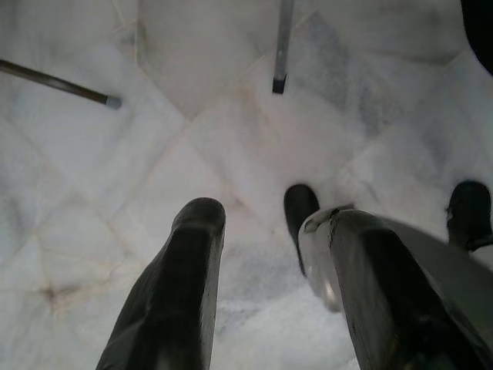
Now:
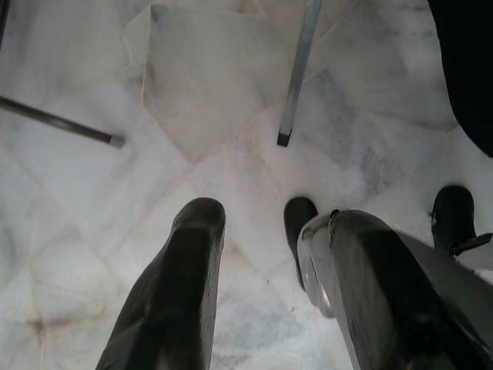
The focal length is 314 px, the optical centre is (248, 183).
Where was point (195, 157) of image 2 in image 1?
[191, 112]
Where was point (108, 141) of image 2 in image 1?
[105, 102]
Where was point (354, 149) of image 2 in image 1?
[351, 90]
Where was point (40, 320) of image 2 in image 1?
[51, 288]
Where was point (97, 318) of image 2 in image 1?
[106, 282]
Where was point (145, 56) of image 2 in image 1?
[135, 16]
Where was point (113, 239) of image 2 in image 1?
[116, 202]
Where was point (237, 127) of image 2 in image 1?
[231, 79]
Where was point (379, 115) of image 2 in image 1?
[374, 54]
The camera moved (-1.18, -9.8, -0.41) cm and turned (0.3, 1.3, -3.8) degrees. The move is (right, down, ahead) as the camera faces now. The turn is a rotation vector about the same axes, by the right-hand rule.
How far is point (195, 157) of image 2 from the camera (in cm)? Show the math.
In image 1: (191, 112)
Lens distortion: small
With the camera's turn undone = (191, 112) rotated by (-0.3, -1.3, 3.8) degrees = (188, 110)
Shift in y = 110 − 157 = -47 px
Pixels from centre = 110 − 183 = -73 px
Depth = (focal length × move down − pixels from centre × move ahead) / shift = (314 × (-9.8) − (-73) × (-0.41)) / (-47) = (-3077.2 − 29.93) / (-47) = -3107.13 / (-47) = 66.1 cm
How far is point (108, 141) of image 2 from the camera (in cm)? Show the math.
In image 1: (105, 102)
Lens distortion: small
With the camera's turn undone = (105, 102) rotated by (-0.3, -1.3, 3.8) degrees = (102, 93)
Shift in y = 93 − 141 = -48 px
Pixels from centre = 93 − 183 = -90 px
Depth = (focal length × move down − pixels from centre × move ahead) / shift = (314 × (-9.8) − (-90) × (-0.41)) / (-48) = (-3077.2 − 36.9) / (-48) = -3114.1 / (-48) = 64.9 cm
